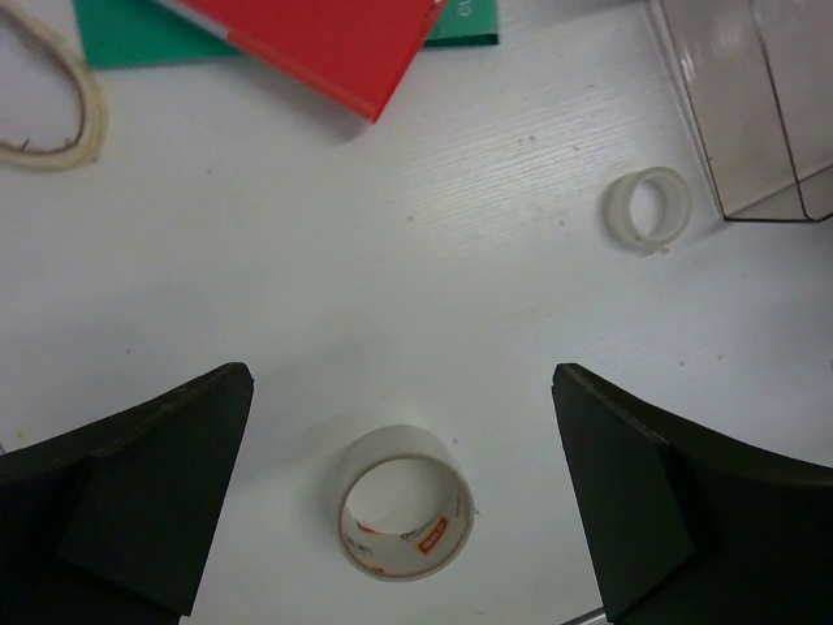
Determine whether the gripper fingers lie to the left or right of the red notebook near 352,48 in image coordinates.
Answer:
right
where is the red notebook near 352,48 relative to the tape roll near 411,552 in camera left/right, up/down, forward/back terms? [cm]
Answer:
3.0 centimeters to the left / 29.6 centimeters up / 6.7 centimeters back
